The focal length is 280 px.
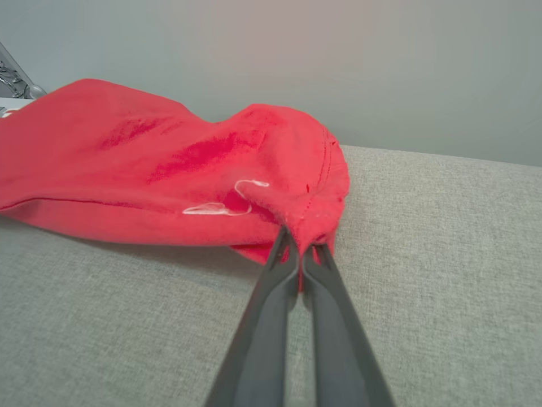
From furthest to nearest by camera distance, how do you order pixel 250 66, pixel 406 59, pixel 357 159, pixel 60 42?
pixel 60 42 > pixel 250 66 > pixel 406 59 > pixel 357 159

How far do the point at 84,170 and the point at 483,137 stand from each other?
1.544 feet

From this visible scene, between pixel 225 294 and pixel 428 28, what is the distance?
1.144 feet

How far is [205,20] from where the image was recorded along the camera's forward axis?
0.384 meters

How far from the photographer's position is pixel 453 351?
0.440 feet

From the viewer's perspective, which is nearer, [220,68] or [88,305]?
[88,305]

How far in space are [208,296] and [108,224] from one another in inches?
3.09

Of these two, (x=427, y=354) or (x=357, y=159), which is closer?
(x=427, y=354)

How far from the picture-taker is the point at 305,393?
13.1 cm

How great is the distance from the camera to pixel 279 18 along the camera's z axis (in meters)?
0.347

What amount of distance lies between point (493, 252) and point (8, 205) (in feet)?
1.104

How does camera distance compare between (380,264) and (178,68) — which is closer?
(380,264)

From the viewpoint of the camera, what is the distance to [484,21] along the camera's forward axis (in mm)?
270

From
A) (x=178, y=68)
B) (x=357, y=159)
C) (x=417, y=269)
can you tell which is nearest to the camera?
(x=417, y=269)

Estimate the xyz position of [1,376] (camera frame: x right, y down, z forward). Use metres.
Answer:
(-0.145, 0.093, 0.149)

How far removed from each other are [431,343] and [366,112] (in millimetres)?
343

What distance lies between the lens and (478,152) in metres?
0.388

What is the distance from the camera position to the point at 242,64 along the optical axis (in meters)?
0.417

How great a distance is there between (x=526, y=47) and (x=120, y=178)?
1.375 ft

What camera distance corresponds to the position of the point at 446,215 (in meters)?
0.189

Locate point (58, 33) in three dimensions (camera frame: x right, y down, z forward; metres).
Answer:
(-0.383, -0.307, 0.504)

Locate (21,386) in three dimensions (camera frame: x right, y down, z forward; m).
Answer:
(-0.130, 0.095, 0.144)

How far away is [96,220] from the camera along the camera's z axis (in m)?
0.183
